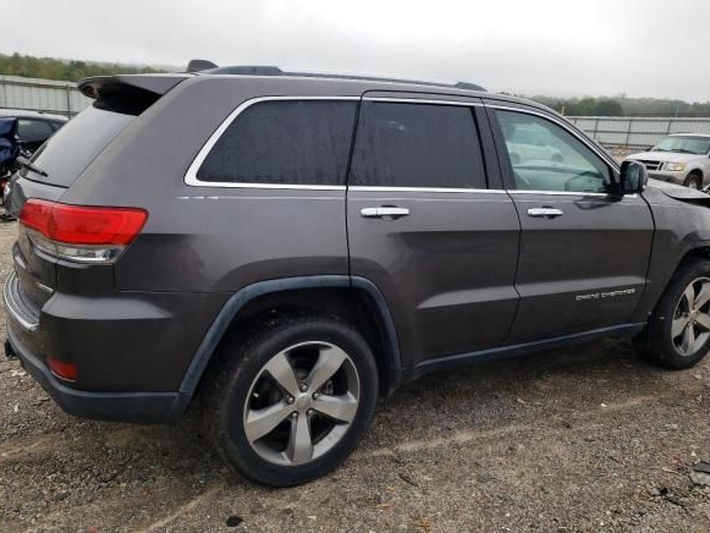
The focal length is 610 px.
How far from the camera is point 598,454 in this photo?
3.13 meters

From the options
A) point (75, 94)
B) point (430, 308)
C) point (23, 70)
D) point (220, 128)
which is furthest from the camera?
point (23, 70)

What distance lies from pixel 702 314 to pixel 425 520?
2820 millimetres

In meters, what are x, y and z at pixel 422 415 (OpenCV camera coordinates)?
(0.39, 0.86, 3.49)

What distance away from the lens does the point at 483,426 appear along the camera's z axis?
3393mm

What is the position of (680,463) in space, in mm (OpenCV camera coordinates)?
(1653, 1004, 3075)

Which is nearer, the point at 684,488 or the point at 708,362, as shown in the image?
the point at 684,488

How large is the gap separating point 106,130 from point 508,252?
2.00 meters

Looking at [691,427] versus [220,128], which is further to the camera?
[691,427]

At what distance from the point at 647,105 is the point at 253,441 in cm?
4082

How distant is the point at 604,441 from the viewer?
3.26m

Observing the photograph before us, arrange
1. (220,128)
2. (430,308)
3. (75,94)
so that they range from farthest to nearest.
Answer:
1. (75,94)
2. (430,308)
3. (220,128)

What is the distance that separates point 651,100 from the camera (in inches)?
1528

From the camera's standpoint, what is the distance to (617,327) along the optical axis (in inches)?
152

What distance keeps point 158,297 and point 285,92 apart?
104 cm

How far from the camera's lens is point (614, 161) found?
3713 mm

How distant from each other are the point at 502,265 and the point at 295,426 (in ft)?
4.40

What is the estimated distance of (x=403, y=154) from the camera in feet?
9.60

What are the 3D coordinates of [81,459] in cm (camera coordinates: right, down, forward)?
(-132, 93, 292)

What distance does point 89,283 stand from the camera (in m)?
2.24

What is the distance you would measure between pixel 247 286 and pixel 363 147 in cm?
88

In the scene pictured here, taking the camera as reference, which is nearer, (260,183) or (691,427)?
(260,183)

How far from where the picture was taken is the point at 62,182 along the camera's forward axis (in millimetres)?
2435
